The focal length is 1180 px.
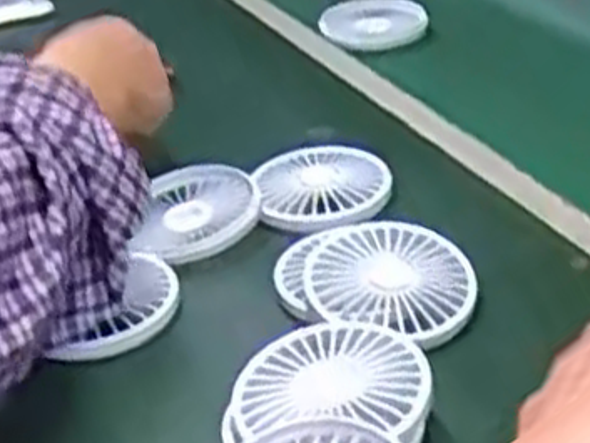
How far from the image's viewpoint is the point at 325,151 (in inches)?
29.37

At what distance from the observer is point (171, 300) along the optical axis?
0.638 metres

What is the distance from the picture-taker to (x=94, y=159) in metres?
0.569

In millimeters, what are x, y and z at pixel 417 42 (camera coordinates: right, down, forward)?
(102, -150, 980)

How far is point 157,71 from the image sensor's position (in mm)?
751

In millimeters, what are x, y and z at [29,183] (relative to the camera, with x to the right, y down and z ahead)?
(-118, -17, 525)

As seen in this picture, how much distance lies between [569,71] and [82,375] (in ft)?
1.845

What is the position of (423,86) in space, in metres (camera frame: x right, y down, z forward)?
(0.109, -0.115, 0.991)

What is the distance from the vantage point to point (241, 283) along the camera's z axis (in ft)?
2.176

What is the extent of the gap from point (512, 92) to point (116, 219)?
51.6 centimetres

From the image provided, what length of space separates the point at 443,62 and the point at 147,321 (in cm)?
46.4

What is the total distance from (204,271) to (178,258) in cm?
1.7

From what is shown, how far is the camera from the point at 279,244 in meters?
0.675

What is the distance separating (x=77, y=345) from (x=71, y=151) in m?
0.103

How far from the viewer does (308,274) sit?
632mm

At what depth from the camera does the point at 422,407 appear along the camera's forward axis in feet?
1.674

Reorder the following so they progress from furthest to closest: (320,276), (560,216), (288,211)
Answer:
(560,216), (288,211), (320,276)

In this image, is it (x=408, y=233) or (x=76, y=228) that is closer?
(x=76, y=228)

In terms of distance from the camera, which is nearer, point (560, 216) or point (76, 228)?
point (76, 228)

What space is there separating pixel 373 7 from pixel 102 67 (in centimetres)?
38.7

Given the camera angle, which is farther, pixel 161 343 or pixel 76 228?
pixel 161 343

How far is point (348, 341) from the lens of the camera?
1.799 ft

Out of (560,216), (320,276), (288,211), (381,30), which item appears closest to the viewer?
(320,276)
